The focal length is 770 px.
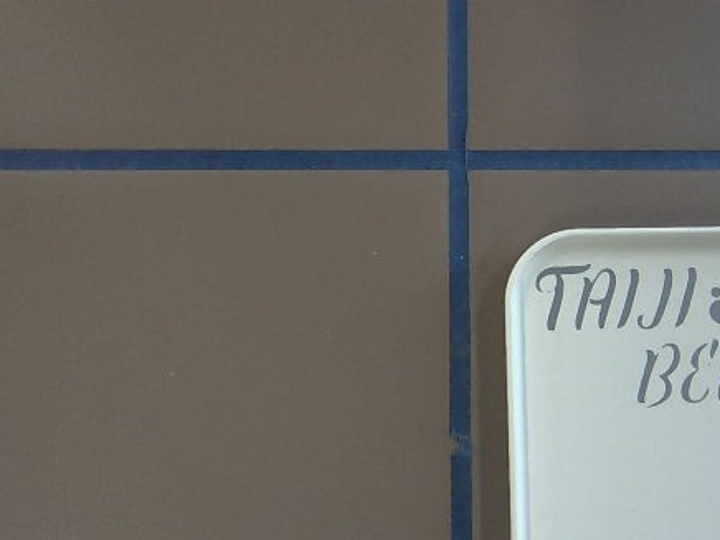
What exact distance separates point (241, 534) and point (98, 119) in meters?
0.21

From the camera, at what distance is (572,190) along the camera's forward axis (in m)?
0.37

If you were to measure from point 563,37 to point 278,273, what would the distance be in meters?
0.18

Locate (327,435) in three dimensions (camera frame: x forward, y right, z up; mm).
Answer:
(369, -15, -78)

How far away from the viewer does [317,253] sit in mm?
367

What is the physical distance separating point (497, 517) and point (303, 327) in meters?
0.13

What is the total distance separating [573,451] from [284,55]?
0.770ft

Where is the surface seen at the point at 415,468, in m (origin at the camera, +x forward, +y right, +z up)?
(0.371, 0.026, -0.094)

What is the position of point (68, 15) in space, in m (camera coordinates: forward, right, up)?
(0.361, -0.139, 0.121)

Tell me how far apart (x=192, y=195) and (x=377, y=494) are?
0.17 metres

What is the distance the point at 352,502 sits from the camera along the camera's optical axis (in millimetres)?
370

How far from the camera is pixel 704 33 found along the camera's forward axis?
372 mm

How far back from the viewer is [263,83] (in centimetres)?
36.5

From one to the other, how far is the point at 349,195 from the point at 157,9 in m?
0.13

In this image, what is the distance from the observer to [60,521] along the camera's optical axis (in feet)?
1.20

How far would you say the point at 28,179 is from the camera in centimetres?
36.2

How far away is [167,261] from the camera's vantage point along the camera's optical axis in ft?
1.20

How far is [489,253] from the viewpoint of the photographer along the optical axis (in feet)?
1.21
